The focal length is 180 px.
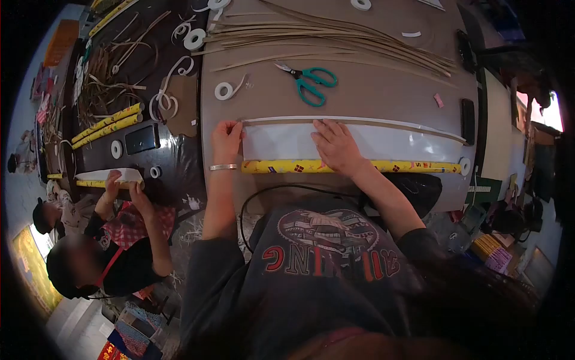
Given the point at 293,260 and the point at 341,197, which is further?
the point at 341,197

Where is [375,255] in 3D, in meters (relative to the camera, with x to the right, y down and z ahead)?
(0.117, 0.099, 0.209)

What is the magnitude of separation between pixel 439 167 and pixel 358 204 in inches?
11.88

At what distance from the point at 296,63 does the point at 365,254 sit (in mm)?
424

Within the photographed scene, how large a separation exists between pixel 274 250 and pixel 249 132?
31.3 centimetres

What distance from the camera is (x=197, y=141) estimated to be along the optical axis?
455 millimetres

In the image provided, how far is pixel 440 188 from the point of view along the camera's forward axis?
0.424 metres

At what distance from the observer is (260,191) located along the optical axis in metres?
0.479

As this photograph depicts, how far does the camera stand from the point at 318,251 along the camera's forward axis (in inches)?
8.76

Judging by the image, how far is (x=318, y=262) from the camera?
0.694ft

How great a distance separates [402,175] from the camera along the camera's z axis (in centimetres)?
43.5

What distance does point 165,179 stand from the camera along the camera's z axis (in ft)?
1.613

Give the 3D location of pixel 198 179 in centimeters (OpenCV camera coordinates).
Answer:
(-25.6, -0.5, 49.0)

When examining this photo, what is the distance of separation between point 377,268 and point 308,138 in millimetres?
327

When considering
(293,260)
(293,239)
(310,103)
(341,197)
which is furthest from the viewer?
(341,197)

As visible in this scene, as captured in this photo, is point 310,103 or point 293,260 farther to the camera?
point 310,103

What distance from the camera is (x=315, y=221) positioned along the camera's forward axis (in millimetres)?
295

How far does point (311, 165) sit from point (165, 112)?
17.43 inches

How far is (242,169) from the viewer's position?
445 millimetres

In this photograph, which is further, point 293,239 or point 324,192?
point 324,192

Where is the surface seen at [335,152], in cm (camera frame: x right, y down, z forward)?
(10.6, -6.2, 39.2)

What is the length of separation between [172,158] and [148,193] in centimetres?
31.5

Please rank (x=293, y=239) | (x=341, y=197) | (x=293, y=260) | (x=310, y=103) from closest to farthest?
(x=293, y=260) → (x=293, y=239) → (x=310, y=103) → (x=341, y=197)
